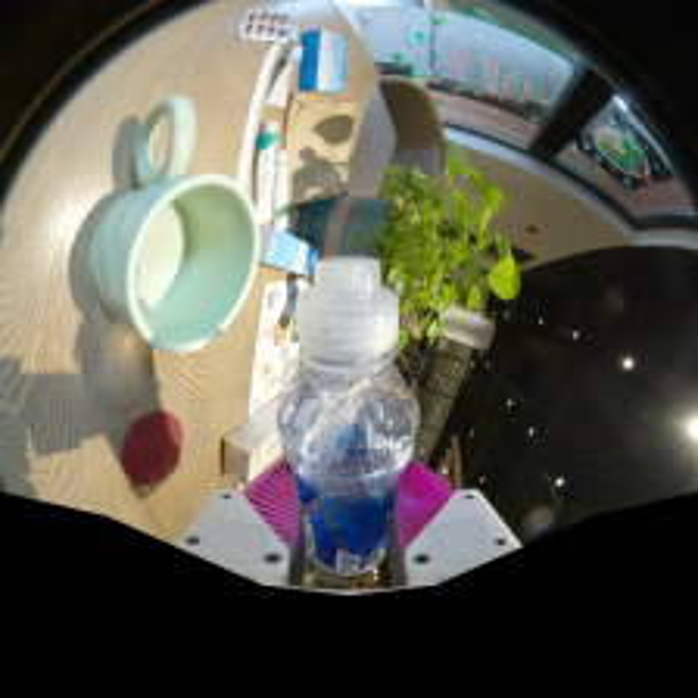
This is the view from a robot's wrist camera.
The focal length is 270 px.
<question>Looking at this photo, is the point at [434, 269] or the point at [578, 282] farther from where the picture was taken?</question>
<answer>point at [578, 282]</answer>
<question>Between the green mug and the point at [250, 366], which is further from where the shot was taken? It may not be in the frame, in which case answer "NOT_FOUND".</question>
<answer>point at [250, 366]</answer>
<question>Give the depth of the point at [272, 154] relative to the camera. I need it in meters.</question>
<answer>0.22</answer>
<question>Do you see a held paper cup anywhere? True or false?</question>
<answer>false</answer>
